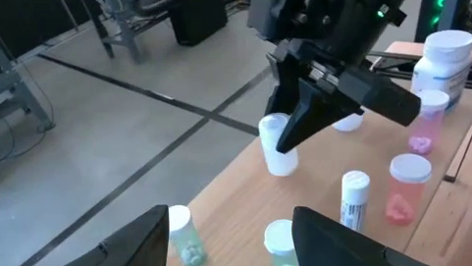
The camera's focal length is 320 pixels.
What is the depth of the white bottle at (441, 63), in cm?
32.0
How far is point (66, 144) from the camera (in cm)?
245.3
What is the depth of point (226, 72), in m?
2.68
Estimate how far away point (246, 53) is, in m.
2.85
